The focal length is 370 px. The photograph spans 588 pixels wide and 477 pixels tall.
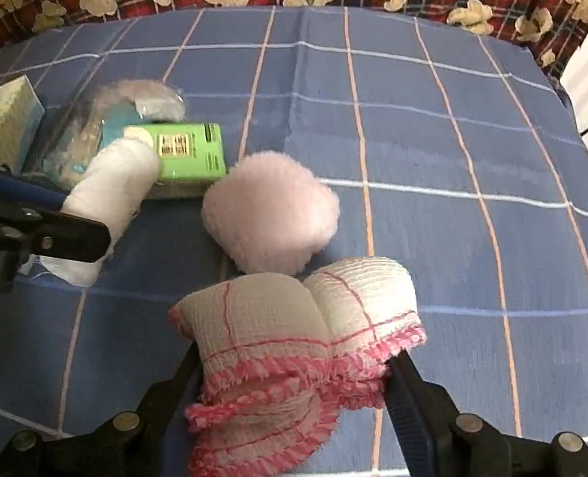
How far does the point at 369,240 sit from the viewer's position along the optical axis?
0.751ft

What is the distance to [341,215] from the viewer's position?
238mm

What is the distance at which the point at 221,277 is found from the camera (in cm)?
21.3

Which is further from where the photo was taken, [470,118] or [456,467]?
[470,118]

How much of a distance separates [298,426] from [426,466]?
0.04 meters

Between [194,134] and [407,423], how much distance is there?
0.21 m

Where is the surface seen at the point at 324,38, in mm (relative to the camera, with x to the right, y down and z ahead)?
(33, -220, 356)

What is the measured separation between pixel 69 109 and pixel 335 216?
11.21 inches

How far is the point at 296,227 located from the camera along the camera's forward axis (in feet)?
0.63

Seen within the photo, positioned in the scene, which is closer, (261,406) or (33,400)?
(261,406)

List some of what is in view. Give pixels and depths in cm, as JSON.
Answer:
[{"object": "blue checked tablecloth", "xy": [438, 133], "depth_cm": 28.6}, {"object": "folded pink-edged cloth", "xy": [297, 322], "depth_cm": 9.8}]

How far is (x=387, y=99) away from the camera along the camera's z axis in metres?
0.30

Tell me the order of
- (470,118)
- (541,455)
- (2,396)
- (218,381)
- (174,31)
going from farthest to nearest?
1. (174,31)
2. (470,118)
3. (2,396)
4. (218,381)
5. (541,455)

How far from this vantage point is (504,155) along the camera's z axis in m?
0.28

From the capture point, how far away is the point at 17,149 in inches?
9.59

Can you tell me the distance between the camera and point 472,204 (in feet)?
0.81

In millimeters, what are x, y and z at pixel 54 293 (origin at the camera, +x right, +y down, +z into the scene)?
(-159, 34, 202)

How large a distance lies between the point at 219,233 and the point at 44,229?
102mm
